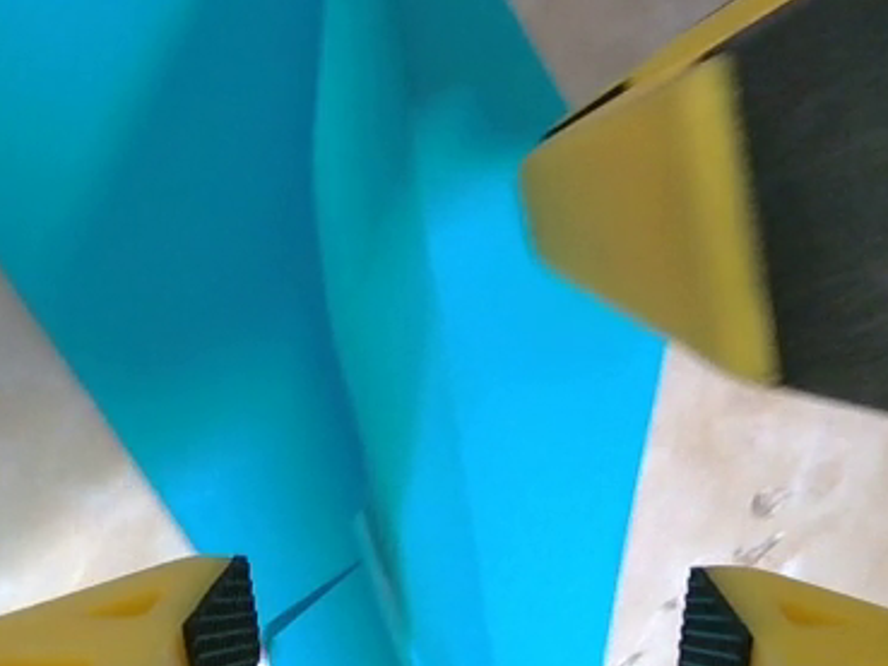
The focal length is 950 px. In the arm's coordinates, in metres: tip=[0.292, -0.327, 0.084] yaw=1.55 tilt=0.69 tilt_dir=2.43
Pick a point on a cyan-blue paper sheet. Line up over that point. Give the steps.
Cyan-blue paper sheet: at (229, 135)
Spot straight below the gripper: (276, 493)
Error right in the image ≈ -0.009 m
Error up in the image ≈ 0.057 m
Image right, in the arm's axes = (cos(yaw), sin(yaw)) = (cos(1.55), sin(1.55)) = (0.021, 1.000)
Image up, in the arm's axes = (-sin(yaw), cos(yaw)) = (-1.000, 0.021)
Move = error right × image right + error up × image up = -0.009 × (0.021, 1.000) + 0.057 × (-1.000, 0.021) = (-0.057, -0.008) m
New position = tip + move = (0.292, -0.327) + (-0.057, -0.008) = (0.235, -0.335) m
Distance to move = √((-0.057)² + (-0.008)²) = 0.058 m
Lined up before the move (within 0.02 m)? 0.058 ≥ 0.02, so no
